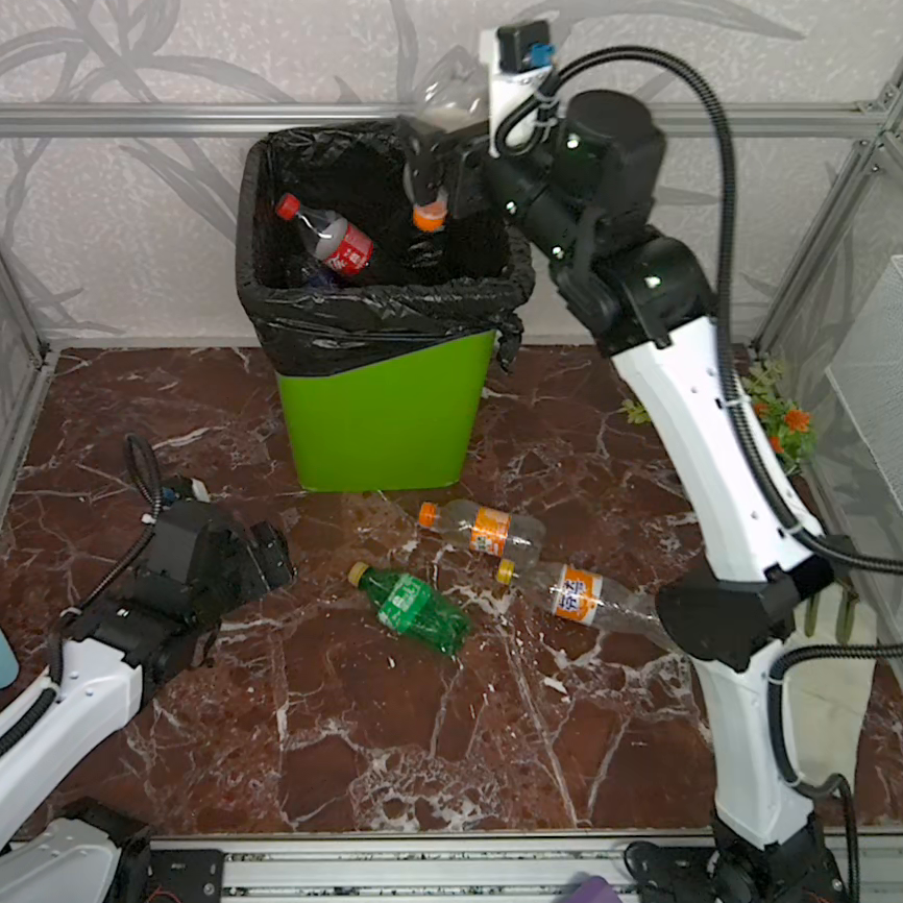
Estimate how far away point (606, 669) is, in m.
0.901
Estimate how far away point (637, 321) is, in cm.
51.9
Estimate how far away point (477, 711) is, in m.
0.868
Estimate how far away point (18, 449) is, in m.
1.135
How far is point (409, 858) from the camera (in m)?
0.785
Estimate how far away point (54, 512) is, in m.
1.059
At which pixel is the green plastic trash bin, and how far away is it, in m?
(405, 421), 0.957 m
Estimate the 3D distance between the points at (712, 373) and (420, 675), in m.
0.530
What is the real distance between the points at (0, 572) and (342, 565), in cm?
44.1
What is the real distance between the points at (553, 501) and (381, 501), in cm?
23.9
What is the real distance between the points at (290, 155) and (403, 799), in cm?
74.5
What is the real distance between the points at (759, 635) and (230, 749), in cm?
57.1
